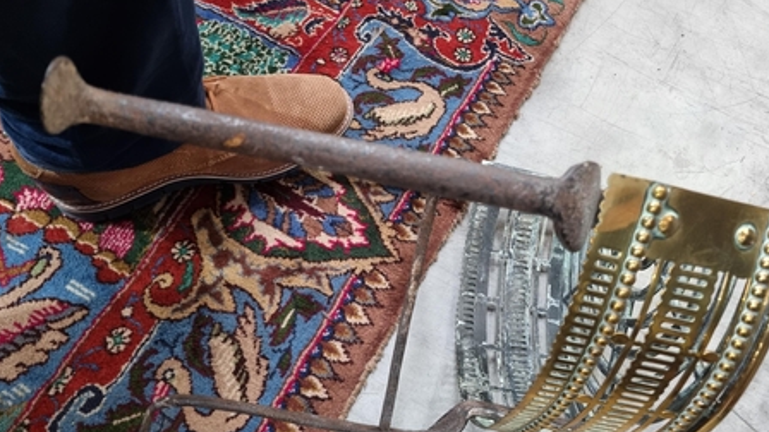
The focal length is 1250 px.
Quick one: depth of the shoe sole? (Unit: mm) No need to be exact. Answer in a sentence.
That's 1046 mm.
For this image, determine the depth of the brown leather shoe. (Unit: mm) No need to be exact. Tell me briefly.
Somewhere near 1032 mm.
What's the camera depth reading for the curved brass panel? (Unit: mm) No need to be exact. Tell me briefly.
Roughly 715 mm.
